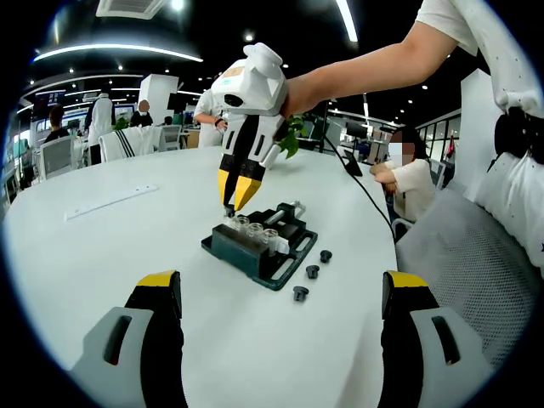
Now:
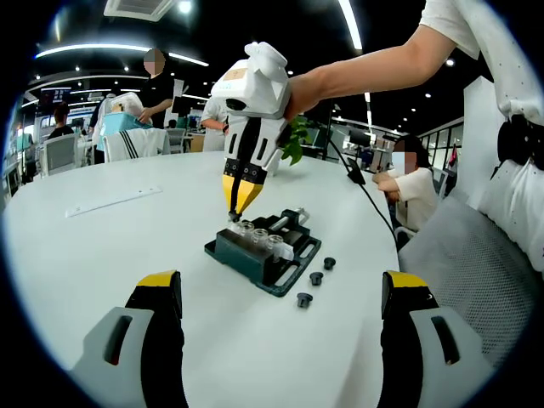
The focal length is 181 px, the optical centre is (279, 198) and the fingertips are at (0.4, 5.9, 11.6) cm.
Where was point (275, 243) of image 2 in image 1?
[271, 237]
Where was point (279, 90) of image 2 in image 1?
[274, 87]
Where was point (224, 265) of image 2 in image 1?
[221, 260]
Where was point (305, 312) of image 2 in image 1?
[302, 306]
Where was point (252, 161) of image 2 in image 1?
[250, 157]
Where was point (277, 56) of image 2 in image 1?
[273, 55]
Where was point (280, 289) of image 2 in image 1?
[277, 283]
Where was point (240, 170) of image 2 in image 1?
[237, 165]
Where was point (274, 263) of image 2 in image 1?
[270, 256]
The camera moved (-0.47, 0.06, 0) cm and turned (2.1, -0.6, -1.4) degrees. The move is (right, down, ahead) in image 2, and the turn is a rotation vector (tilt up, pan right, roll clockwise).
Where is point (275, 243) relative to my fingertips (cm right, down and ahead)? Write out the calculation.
Same point in image 1: (271, 237)
Lens distortion: small
With the camera's turn undone = (271, 237) rotated by (-2.1, 0.6, 1.4) degrees = (272, 244)
Shift in x = 272 - 275 = -3 px, too small to triangulate
Estimated depth: about 21.4 cm
Right of the camera: about -0.4 cm
Down from the camera: about 5.5 cm
Offset = (right, down, depth) - fingertips = (-0.4, 5.5, 21.4) - (0.4, 5.9, 11.6) = (-0.8, -0.4, 9.8) cm
If I closed now, would that point be between the fingertips? no
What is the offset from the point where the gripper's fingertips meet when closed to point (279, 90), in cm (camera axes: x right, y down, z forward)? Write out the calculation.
Same point in image 1: (274, 87)
Lens distortion: too large to triangulate
Estimated depth: about 16.7 cm
Right of the camera: about 0.0 cm
Down from the camera: about -11.4 cm
Offset = (right, down, depth) - fingertips = (0.0, -11.4, 16.7) - (0.4, 5.9, 11.6) = (-0.4, -17.3, 5.1) cm
If I closed now, would that point be between the fingertips? no
